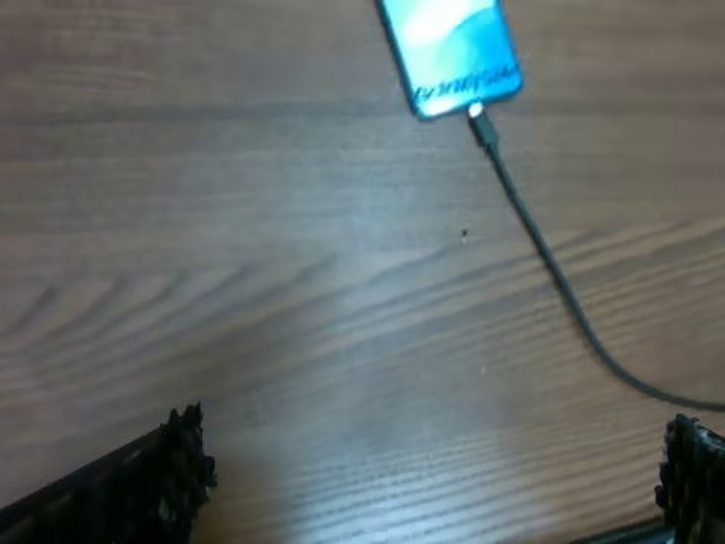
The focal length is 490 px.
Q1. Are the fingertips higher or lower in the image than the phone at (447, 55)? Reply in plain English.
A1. The fingertips are lower in the image.

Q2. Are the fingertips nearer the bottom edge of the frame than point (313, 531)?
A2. No.

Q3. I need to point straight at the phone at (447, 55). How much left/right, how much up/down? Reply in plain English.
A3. To aim the arm at the phone at (447, 55), jog it 0.6cm right and 6.0cm up.

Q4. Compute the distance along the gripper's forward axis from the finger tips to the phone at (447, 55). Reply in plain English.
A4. The approach depth from the fingertips to the phone at (447, 55) is about 26.0cm.

